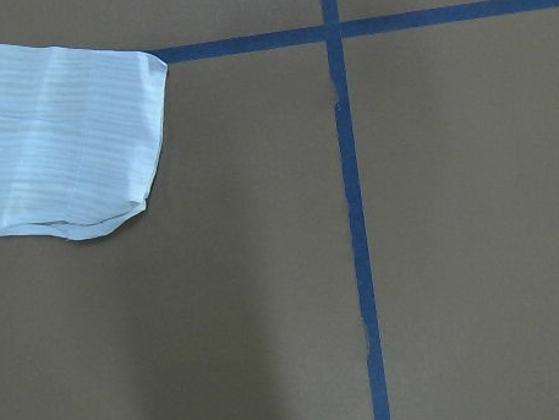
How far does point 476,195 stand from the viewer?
1.141ft

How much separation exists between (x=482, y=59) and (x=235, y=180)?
0.560 feet

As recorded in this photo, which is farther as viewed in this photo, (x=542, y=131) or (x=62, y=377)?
(x=62, y=377)

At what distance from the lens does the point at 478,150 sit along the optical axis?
0.347 m

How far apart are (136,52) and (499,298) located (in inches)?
10.74

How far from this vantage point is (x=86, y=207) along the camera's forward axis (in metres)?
0.360

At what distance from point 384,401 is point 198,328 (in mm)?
125

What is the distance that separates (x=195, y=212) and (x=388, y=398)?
16.8cm

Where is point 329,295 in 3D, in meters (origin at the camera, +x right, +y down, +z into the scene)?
(0.031, 0.054, 0.356)

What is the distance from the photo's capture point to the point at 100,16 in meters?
0.360

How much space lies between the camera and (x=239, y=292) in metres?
0.360

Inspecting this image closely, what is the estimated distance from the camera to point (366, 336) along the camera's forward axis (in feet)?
1.164

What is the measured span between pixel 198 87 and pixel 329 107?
0.084 m

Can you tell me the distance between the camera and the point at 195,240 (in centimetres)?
36.1

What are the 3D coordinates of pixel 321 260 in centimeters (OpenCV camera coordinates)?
(2.6, 3.1, 35.5)

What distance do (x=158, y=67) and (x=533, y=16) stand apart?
23.4cm

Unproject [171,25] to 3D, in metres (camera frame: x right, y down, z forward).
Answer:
(-0.068, -0.117, 0.357)

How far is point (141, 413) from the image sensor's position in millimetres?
366

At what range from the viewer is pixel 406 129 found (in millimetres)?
349
